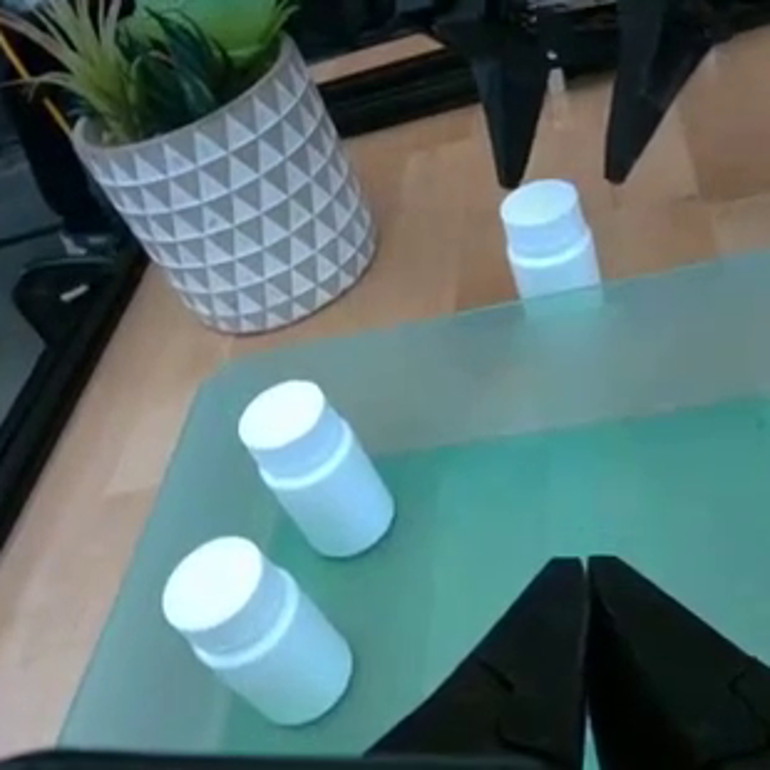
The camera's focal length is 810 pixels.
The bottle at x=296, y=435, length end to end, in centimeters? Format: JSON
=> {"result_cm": 7.7}
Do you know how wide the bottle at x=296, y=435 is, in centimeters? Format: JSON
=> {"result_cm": 3.7}
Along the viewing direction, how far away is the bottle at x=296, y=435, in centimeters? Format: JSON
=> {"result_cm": 29.6}
